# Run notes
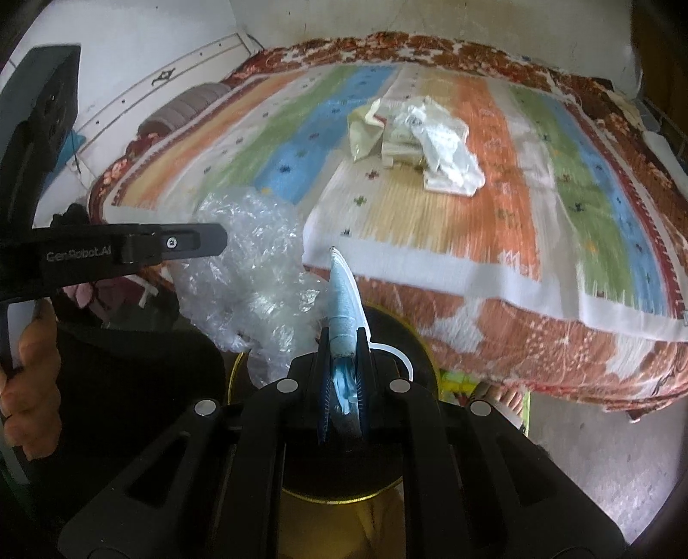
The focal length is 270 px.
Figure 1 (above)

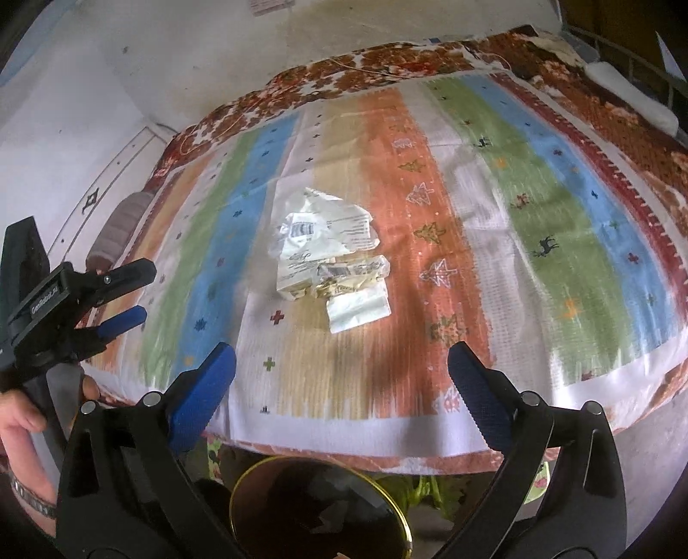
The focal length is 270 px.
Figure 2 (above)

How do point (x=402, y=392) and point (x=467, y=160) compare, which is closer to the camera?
point (x=402, y=392)
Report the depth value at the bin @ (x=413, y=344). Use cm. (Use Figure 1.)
28.3
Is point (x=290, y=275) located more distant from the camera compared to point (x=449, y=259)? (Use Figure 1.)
no
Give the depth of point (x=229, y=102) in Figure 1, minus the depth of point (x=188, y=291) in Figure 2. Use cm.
33.1
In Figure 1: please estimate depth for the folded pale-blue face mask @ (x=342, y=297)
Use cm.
12.0
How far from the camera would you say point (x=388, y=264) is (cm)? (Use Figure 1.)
27.7
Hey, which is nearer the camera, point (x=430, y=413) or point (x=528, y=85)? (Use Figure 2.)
point (x=430, y=413)
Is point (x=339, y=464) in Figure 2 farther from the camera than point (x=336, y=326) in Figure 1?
yes
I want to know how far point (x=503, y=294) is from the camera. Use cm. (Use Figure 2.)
23.5
